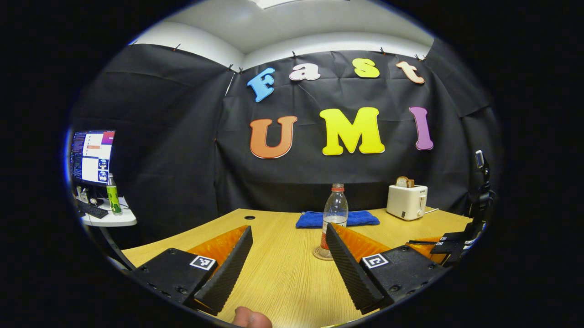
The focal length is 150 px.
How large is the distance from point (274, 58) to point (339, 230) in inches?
57.64

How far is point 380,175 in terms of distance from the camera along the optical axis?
2.040ft

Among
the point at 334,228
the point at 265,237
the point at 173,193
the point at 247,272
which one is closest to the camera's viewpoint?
the point at 334,228

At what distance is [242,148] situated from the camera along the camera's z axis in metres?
0.827

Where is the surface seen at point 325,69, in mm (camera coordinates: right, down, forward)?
(239, -775, 783)

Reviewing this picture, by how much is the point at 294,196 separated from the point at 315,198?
0.104 metres

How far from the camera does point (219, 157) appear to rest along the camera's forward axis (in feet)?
2.792

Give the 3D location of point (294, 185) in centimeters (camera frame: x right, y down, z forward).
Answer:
(2.0, 10.3, 71.8)

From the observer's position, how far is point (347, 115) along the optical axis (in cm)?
69.7

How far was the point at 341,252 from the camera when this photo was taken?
93 millimetres

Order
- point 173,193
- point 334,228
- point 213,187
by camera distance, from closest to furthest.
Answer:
point 334,228
point 173,193
point 213,187

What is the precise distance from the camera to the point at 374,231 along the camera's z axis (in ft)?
1.304

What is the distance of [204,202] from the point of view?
73.9 cm

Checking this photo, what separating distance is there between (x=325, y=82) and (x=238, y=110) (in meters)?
0.613

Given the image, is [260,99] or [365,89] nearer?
[365,89]

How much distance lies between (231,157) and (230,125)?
0.254m

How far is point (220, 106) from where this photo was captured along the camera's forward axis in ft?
2.923

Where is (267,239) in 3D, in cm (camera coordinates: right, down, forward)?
(-7.6, 26.4, 41.0)

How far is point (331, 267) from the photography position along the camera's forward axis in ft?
0.811

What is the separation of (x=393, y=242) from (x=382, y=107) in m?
0.758

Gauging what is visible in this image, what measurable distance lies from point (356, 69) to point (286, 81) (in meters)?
0.507

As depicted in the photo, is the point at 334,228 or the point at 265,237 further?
the point at 265,237

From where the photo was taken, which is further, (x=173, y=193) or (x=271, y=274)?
(x=173, y=193)
